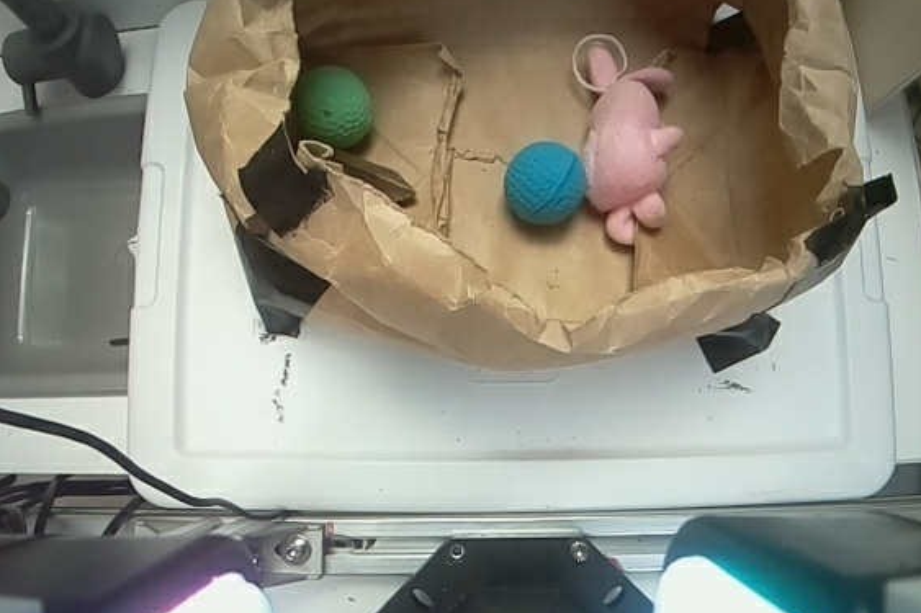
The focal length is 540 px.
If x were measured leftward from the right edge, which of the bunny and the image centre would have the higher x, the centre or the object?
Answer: The centre.
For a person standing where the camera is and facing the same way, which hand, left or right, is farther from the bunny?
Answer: Left.
